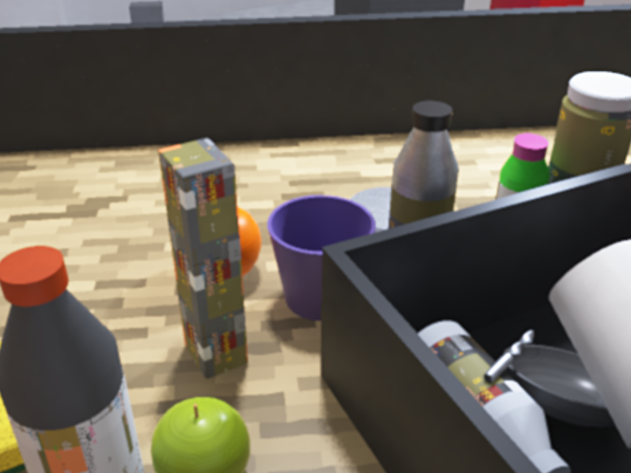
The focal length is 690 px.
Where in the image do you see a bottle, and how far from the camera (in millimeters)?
(69, 410), 329 millimeters

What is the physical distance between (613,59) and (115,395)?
0.75 m

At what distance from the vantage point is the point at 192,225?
1.457 ft

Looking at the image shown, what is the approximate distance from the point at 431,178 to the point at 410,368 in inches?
7.85

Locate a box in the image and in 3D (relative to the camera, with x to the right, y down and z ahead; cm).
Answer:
(206, 252), at (-7.3, 1.1, 46.1)

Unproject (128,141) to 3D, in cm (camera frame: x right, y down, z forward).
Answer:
(-23.1, -11.7, 84.2)

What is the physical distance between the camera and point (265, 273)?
0.63m

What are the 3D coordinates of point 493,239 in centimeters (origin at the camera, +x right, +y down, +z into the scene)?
(13.2, 0.2, 51.7)

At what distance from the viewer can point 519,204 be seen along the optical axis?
0.51 m

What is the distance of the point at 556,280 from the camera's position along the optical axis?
58.1cm

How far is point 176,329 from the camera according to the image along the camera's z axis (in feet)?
1.86

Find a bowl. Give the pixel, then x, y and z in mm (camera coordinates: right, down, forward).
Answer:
(561, 380), at (183, 107, 517)

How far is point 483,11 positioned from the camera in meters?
0.81

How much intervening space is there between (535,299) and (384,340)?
0.746 ft

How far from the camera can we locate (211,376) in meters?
0.52

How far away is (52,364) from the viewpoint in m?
0.32
